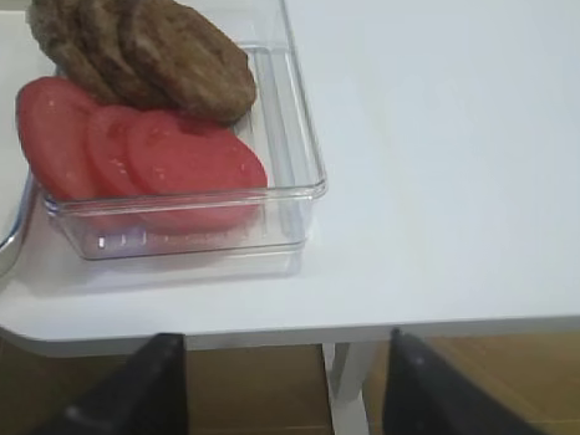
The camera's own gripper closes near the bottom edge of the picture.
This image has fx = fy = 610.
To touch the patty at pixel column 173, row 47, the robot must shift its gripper 0.064 metres to the left, 0.055 metres up and 0.269 metres forward.
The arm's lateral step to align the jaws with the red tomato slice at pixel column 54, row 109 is 0.112 metres to the left.
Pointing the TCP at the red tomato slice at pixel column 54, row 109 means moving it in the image up.
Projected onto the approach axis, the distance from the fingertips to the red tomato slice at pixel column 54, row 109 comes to 0.202 metres.
